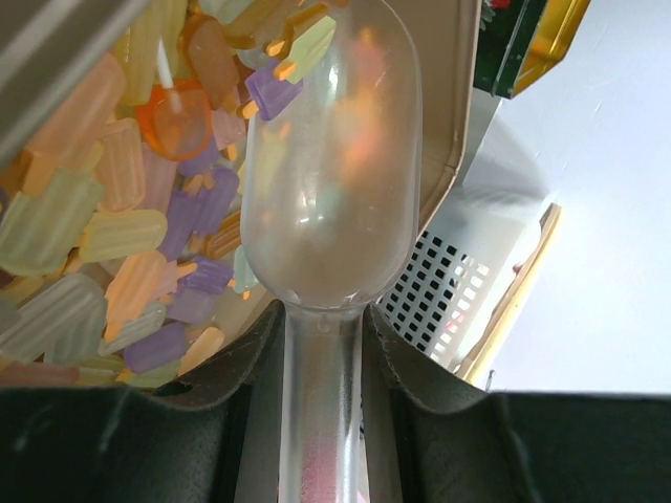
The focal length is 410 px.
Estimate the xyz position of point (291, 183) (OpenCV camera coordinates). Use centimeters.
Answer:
(-1.4, -2.3, 13.5)

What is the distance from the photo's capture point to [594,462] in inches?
1.23

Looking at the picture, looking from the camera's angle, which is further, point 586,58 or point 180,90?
point 586,58

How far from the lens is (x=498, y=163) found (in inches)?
20.13

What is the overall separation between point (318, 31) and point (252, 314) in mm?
144

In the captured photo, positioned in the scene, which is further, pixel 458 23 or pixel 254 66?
pixel 458 23

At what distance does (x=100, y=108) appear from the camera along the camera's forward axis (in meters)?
0.10

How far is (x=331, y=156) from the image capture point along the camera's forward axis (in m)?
0.14

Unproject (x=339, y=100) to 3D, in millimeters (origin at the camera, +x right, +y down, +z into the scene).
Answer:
(1, -52, 138)

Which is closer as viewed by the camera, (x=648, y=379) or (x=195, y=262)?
(x=195, y=262)

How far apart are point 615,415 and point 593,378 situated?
22.33 inches

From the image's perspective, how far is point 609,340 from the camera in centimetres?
48.2

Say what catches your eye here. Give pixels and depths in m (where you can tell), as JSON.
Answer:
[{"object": "candies", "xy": [116, 240], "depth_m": 0.119}, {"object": "clear plastic scoop", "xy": [331, 158]}]

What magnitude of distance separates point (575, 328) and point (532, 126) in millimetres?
252

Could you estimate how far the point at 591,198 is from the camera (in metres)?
0.47

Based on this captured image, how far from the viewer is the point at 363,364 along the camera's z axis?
0.12m

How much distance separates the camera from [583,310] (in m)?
0.49
